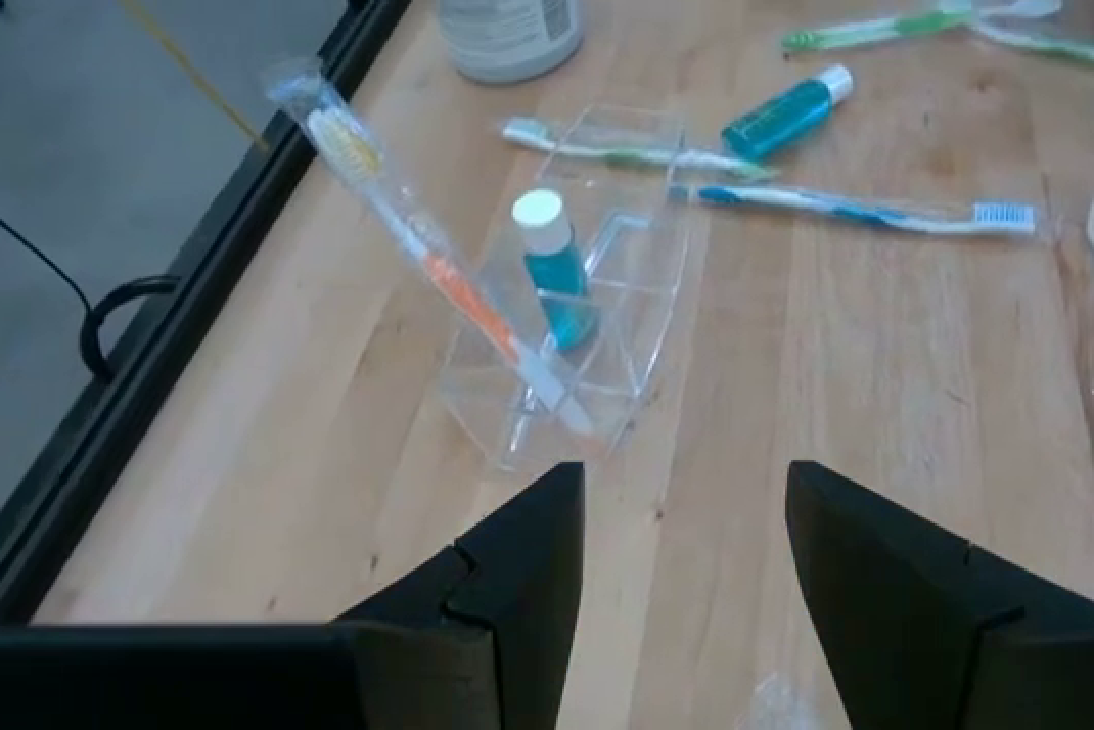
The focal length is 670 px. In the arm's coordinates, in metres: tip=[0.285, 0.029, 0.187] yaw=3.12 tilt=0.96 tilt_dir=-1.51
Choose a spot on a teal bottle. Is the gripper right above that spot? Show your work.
Teal bottle: pixel (551, 264)
Where the gripper would land: (704, 686)
Offset right in the image ≈ -0.057 m
Offset up in the image ≈ 0.165 m
Image right, in the arm's axes = (cos(yaw), sin(yaw)) = (cos(3.12), sin(3.12)) = (-1.000, 0.022)
Image up, in the arm's axes = (-sin(yaw), cos(yaw)) = (-0.022, -1.000)
Move = offset right × image right + offset up × image up = -0.057 × (-1.000, 0.022) + 0.165 × (-0.022, -1.000) = (0.053, -0.166) m
New position = tip + move = (0.285, 0.029) + (0.053, -0.166) = (0.338, -0.137) m
Distance to move = √(0.053² + (-0.166)²) = 0.174 m
Lined up (within 0.02 m)? 0.174 ≥ 0.02, so no
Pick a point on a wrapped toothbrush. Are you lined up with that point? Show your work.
Wrapped toothbrush: pixel (422, 248)
Where the gripper would land: (704, 686)
Offset right in the image ≈ -0.101 m
Offset up in the image ≈ 0.148 m
Image right, in the arm's axes = (cos(yaw), sin(yaw)) = (cos(3.12), sin(3.12)) = (-1.000, 0.022)
Image up, in the arm's axes = (-sin(yaw), cos(yaw)) = (-0.022, -1.000)
Move = offset right × image right + offset up × image up = -0.101 × (-1.000, 0.022) + 0.148 × (-0.022, -1.000) = (0.098, -0.150) m
New position = tip + move = (0.285, 0.029) + (0.098, -0.150) = (0.383, -0.121) m
Distance to move = √(0.098² + (-0.150)²) = 0.179 m
Lined up (within 0.02 m)? 0.179 ≥ 0.02, so no
